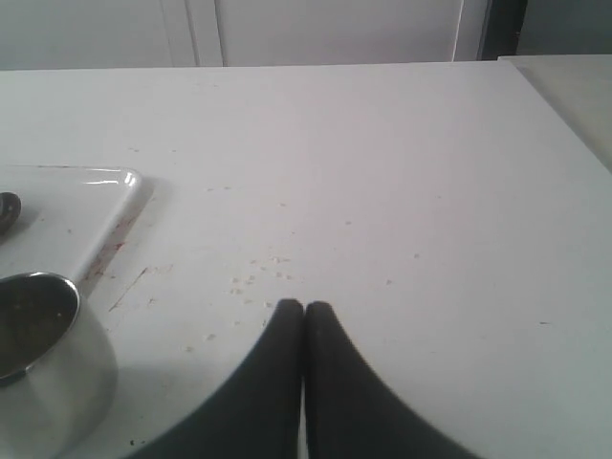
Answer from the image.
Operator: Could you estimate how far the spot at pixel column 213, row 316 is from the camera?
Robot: Around 32.3 centimeters.
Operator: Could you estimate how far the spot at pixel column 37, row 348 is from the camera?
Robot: Around 27.7 centimeters.
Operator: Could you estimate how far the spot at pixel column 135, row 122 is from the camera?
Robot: Around 58.6 centimeters.
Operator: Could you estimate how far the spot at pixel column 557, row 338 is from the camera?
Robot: Around 29.8 centimeters.
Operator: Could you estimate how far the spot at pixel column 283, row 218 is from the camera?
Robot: Around 40.7 centimeters.
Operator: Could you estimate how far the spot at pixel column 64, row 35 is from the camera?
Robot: Around 87.2 centimeters.
